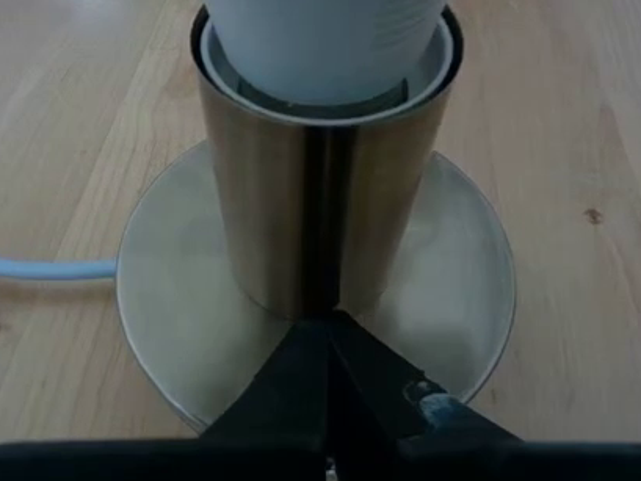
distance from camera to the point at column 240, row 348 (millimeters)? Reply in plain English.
118 millimetres, roughly.
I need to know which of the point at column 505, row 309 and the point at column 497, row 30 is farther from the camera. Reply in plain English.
That's the point at column 497, row 30.
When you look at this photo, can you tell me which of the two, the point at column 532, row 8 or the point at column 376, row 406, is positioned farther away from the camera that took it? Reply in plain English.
The point at column 532, row 8 sits farther back.
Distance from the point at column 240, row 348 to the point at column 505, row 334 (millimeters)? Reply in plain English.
Somewhere around 67 millimetres.
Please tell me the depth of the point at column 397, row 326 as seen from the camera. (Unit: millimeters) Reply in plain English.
Maybe 126 millimetres.
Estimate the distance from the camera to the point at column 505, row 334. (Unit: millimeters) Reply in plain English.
Maybe 133 millimetres.
